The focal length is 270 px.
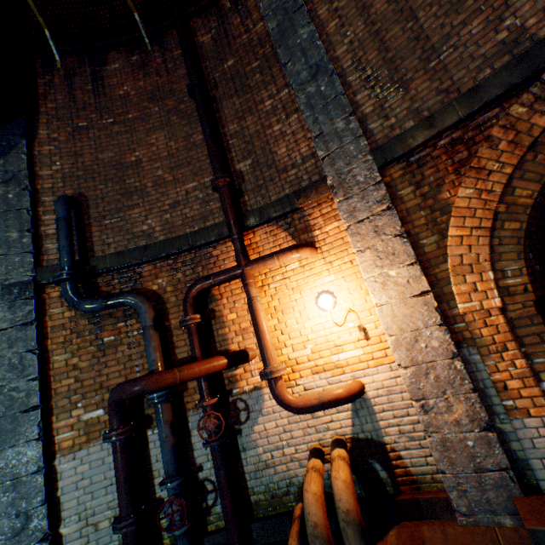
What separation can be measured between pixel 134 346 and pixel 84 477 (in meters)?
1.78

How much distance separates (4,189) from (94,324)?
2.72 m

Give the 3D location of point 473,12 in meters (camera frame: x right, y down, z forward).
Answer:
(2.40, -3.11, 3.26)

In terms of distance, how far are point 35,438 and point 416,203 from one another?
19.3 ft

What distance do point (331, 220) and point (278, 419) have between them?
2986mm

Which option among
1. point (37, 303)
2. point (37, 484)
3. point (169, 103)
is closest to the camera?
point (37, 484)

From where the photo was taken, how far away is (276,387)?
11.6 feet

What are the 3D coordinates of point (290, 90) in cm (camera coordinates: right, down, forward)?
(31, -311, 467)

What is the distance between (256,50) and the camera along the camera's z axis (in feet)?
16.7

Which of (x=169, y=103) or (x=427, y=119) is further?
(x=169, y=103)

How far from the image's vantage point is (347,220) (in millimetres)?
3797

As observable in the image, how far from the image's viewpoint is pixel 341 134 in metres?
3.96

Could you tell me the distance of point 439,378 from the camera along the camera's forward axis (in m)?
3.11

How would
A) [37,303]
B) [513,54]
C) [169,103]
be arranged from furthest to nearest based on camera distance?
[169,103]
[37,303]
[513,54]

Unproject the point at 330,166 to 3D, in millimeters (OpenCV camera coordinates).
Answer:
(854, -1552, 3990)

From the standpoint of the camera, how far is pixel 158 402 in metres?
3.72

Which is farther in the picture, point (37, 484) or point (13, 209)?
point (13, 209)

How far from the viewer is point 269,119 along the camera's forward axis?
15.6 ft

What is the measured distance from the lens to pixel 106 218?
15.9 ft

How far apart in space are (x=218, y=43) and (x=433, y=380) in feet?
22.8

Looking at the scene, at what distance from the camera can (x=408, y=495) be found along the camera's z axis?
322 centimetres

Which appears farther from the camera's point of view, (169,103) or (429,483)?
(169,103)

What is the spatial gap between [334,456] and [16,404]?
4.18 meters
